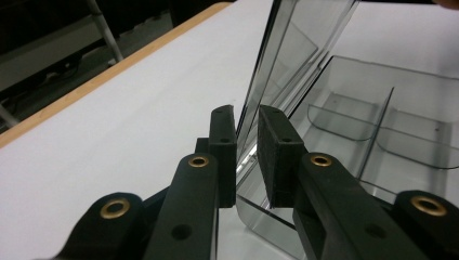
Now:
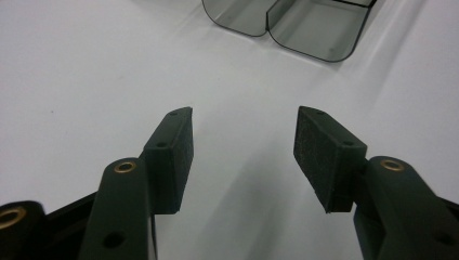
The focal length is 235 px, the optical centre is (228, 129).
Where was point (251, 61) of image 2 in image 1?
out of view
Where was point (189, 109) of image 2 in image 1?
on the gripper
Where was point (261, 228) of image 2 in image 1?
out of view
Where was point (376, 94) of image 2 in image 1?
out of view
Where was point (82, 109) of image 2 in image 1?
out of view
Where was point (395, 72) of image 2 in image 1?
out of view
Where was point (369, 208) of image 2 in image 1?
on the gripper
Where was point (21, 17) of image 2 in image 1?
[17, 180]
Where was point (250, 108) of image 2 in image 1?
out of view
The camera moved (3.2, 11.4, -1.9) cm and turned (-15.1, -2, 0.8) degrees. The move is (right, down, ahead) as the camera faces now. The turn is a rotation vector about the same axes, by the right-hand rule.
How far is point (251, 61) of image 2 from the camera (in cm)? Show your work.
In image 1: out of view, so can't triangulate
Depth ≈ 17.4 cm
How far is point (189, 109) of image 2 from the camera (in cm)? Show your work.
In image 1: it moves with the camera, so can't triangulate
Depth ≈ 10.6 cm
